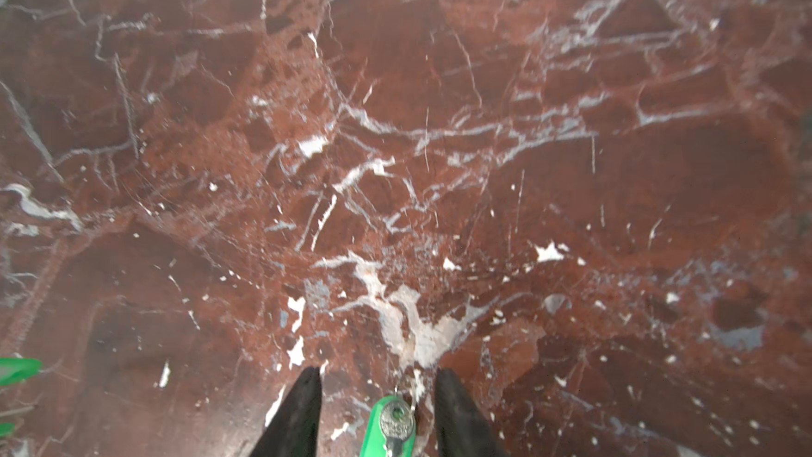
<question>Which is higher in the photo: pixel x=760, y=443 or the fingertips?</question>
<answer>In the photo, the fingertips appear higher than pixel x=760, y=443.</answer>
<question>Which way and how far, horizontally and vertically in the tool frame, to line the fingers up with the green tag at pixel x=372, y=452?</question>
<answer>It's 0.001m right and 0.074m down in the gripper's frame.</answer>
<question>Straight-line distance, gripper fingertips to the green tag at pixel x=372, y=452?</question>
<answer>0.076m away.</answer>
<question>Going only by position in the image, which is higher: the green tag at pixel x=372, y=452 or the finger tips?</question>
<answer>In the image, the finger tips appear higher than the green tag at pixel x=372, y=452.</answer>
